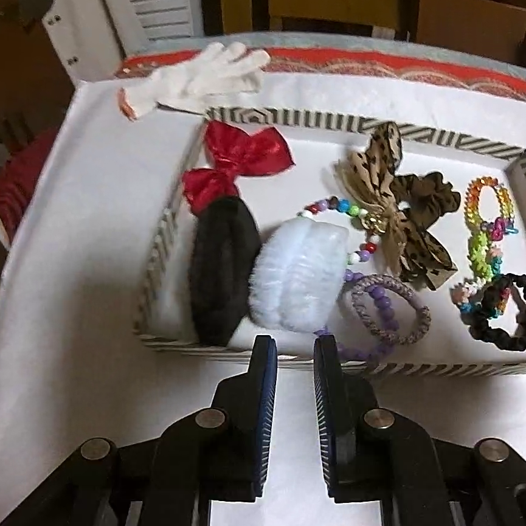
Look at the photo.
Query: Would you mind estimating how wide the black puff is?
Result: Best guess: 4.1 centimetres.
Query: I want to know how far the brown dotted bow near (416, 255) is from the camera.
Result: It's about 27.5 centimetres away.
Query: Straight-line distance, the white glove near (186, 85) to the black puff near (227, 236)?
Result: The distance is about 25.4 centimetres.
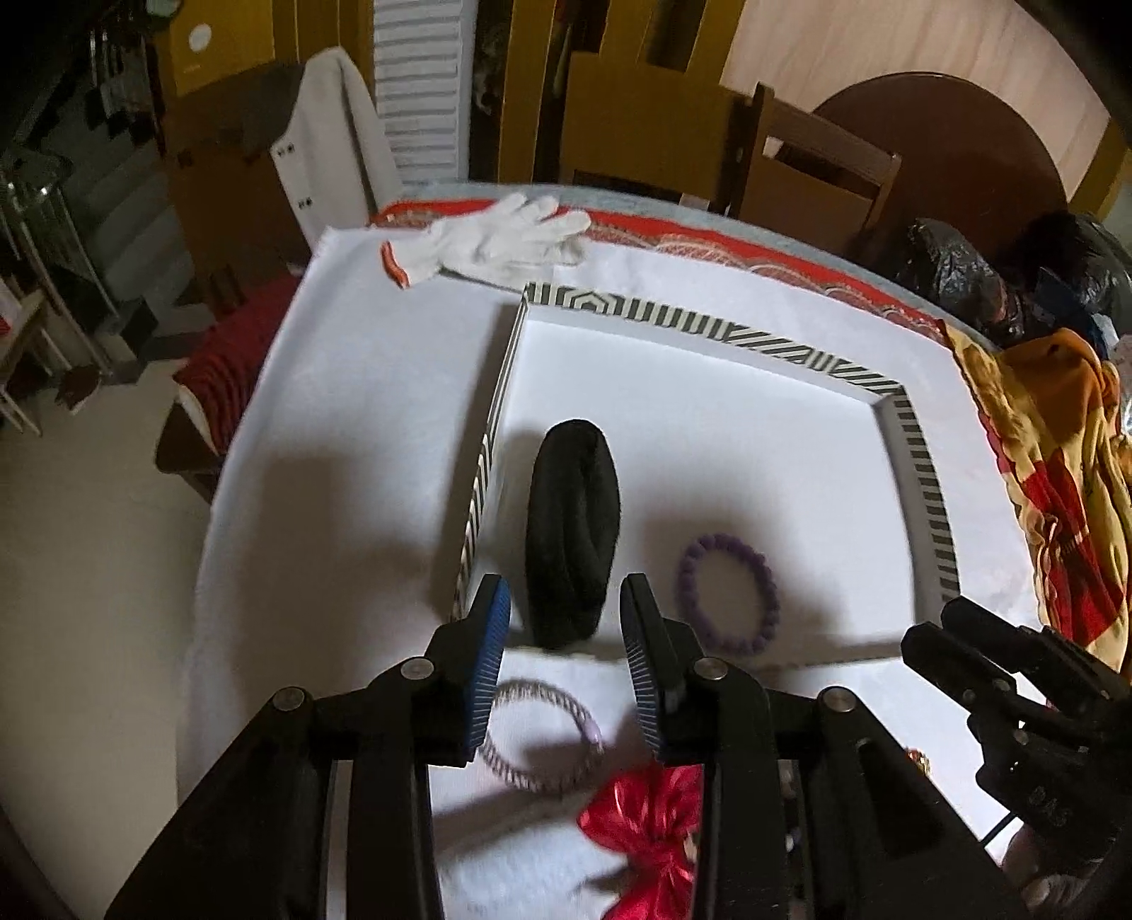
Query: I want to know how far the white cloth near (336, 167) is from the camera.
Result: It's about 55.9 centimetres away.
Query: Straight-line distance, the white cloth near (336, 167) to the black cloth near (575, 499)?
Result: The distance is about 79.7 centimetres.
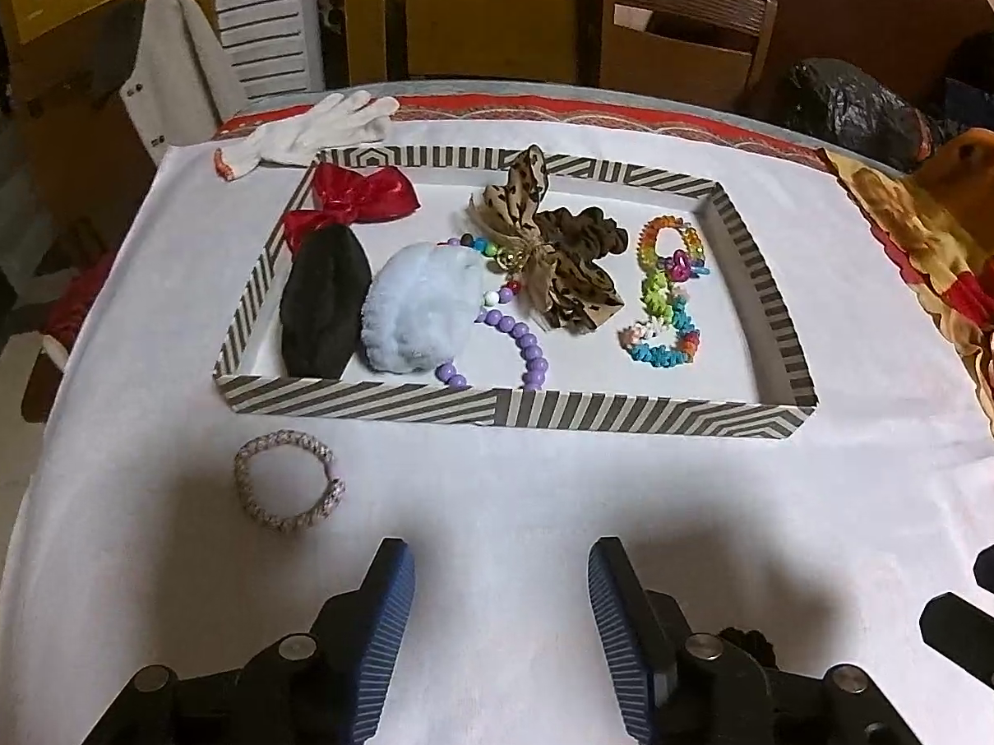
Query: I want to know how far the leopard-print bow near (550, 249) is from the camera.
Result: It's about 31.0 centimetres away.
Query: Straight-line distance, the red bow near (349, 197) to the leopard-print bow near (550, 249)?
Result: The distance is about 15.2 centimetres.
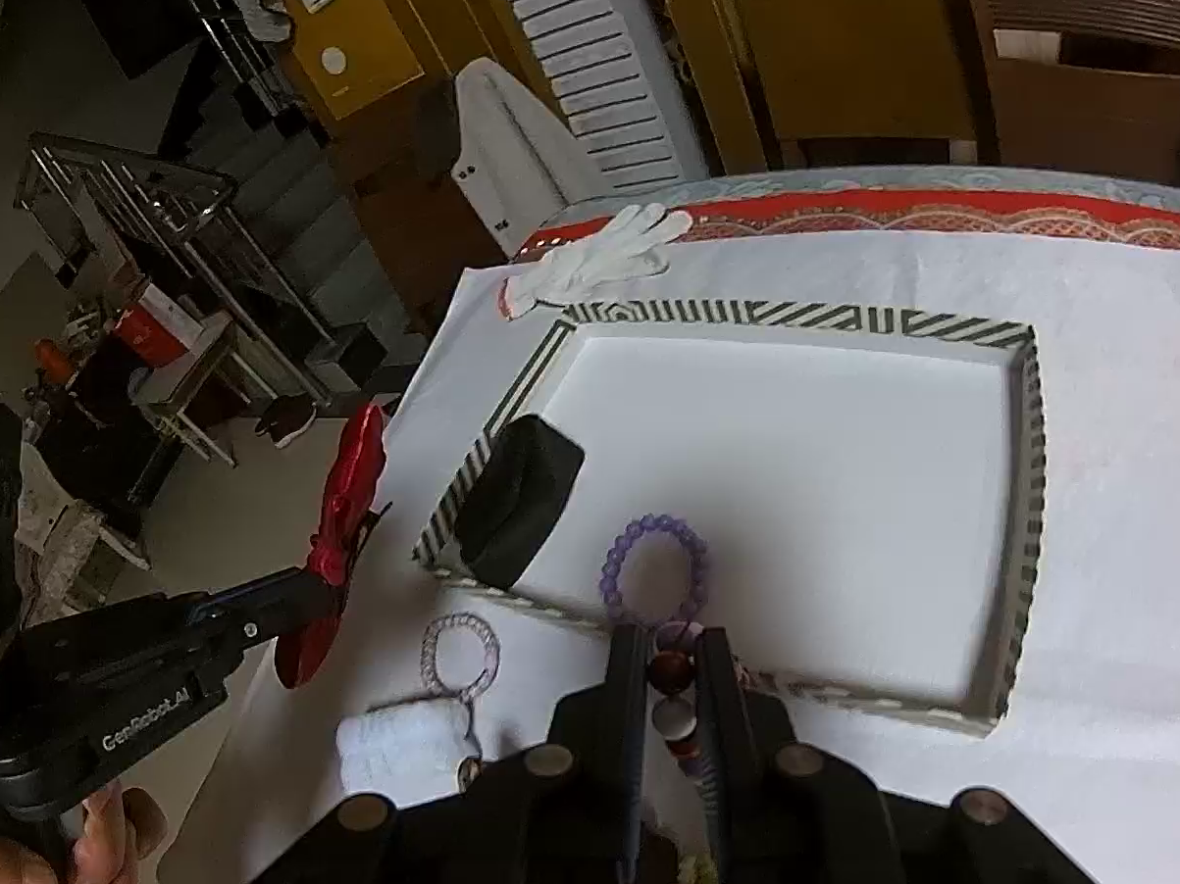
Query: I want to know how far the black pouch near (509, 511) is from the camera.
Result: It's about 33.7 centimetres away.
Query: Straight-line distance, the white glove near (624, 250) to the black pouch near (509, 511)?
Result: The distance is about 29.8 centimetres.
